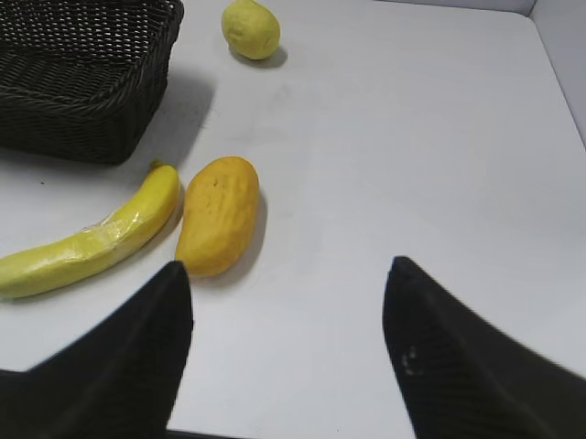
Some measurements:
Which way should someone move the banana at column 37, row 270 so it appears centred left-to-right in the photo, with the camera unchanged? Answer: right
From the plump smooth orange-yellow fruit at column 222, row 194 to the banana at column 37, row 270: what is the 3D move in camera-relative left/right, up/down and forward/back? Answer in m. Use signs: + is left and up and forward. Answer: [0.136, -0.058, -0.021]
